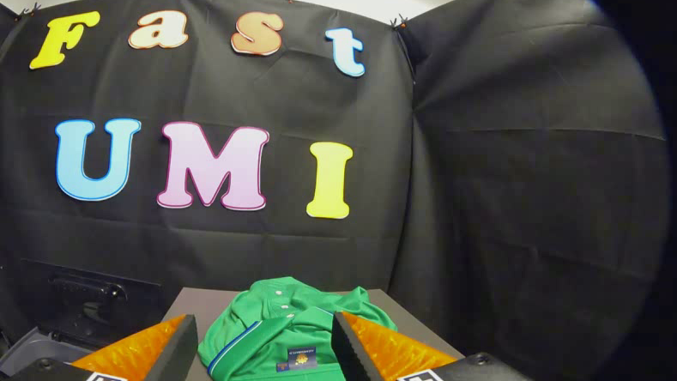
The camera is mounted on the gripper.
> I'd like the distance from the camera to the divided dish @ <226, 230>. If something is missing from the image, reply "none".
none
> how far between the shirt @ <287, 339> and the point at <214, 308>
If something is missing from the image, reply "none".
0.196m
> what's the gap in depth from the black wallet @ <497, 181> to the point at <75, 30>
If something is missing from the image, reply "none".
none
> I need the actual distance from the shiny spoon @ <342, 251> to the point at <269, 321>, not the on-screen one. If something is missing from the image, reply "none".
none
